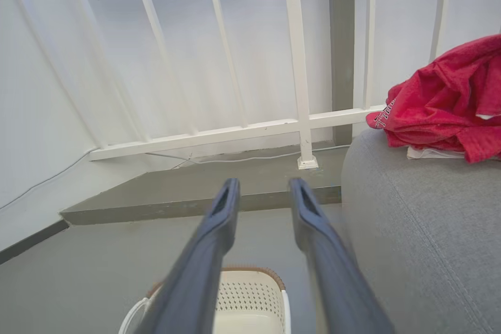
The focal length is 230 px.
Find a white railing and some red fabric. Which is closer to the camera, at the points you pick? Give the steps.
White railing: pixel (350, 116), depth: about 73.8 cm
Red fabric: pixel (490, 75), depth: about 24.4 cm
Compare the depths: 24.4 < 73.8
Answer: red fabric
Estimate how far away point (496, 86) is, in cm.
23.8
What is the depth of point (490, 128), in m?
0.266
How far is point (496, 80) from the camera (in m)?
0.238
